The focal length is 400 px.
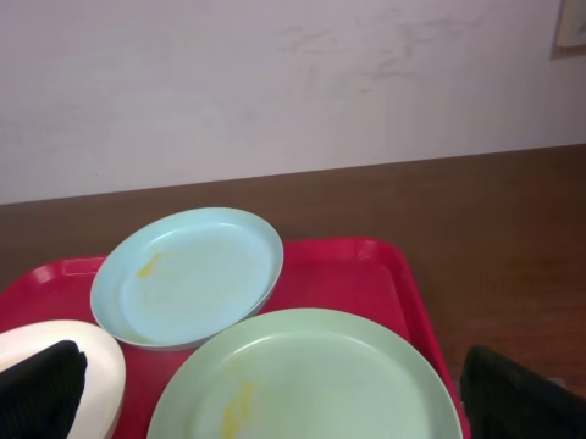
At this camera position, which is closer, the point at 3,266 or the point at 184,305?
the point at 184,305

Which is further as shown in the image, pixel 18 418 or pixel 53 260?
pixel 53 260

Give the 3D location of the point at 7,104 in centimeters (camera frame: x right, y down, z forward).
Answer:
(-42.9, -17.4, 56.6)

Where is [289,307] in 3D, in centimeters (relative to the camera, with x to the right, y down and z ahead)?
(-0.3, 8.0, 35.8)

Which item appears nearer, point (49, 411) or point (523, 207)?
point (49, 411)

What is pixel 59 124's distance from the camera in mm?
583

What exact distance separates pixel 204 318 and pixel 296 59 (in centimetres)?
37.4

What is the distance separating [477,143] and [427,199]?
16.6 cm

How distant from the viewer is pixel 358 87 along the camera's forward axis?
56.2 centimetres

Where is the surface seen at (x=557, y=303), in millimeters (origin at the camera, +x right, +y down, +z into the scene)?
(215, 68, 334)

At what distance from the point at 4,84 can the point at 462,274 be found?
65.7 centimetres

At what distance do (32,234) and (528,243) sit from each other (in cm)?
61.7

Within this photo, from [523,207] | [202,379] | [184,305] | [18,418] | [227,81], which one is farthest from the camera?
[227,81]

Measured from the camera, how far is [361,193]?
540mm

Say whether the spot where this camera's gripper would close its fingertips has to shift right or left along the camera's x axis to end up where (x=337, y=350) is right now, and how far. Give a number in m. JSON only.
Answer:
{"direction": "right", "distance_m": 0.039}

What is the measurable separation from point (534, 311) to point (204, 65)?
0.483 m

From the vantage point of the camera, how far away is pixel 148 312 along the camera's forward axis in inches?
14.41

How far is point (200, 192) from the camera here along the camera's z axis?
0.603m

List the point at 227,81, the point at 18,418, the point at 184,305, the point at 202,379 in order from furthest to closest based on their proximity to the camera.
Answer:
the point at 227,81 → the point at 184,305 → the point at 202,379 → the point at 18,418

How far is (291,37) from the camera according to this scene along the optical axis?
1.740 feet

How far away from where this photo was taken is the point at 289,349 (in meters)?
0.309

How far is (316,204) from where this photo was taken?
1.725ft

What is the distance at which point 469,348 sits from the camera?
0.303 metres

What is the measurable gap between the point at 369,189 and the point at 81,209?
43.8 cm

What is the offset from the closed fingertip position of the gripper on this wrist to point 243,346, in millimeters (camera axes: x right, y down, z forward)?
(-33, 66, 215)

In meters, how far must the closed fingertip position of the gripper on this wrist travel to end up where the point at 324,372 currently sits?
0.210

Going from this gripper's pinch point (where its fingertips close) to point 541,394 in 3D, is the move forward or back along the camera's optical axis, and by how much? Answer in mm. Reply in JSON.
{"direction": "back", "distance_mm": 24}
